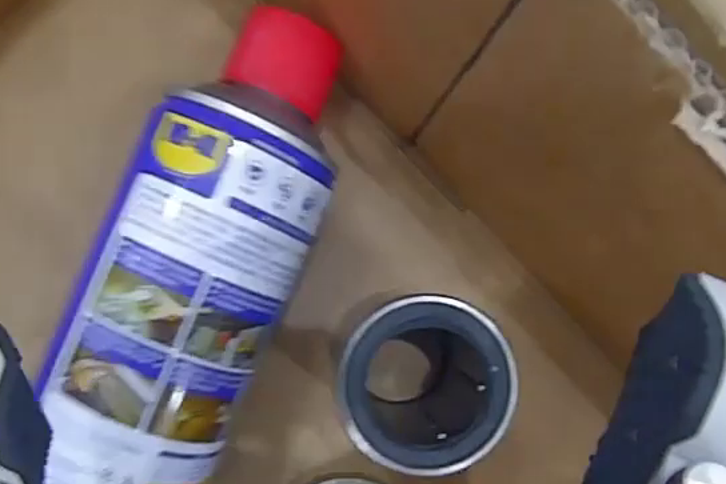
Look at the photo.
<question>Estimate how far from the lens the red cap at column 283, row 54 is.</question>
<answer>It's about 0.196 metres away.</answer>
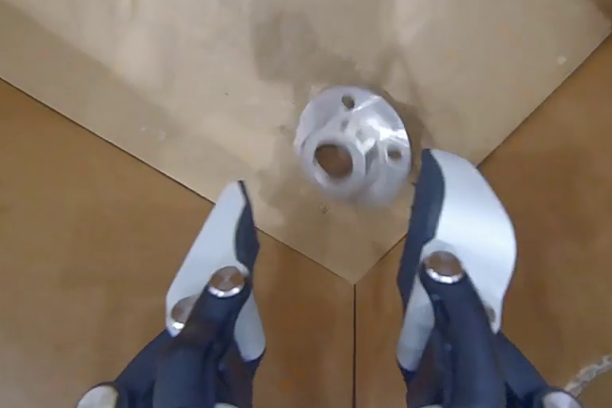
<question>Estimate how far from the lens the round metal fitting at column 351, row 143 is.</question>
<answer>It's about 0.180 metres away.</answer>
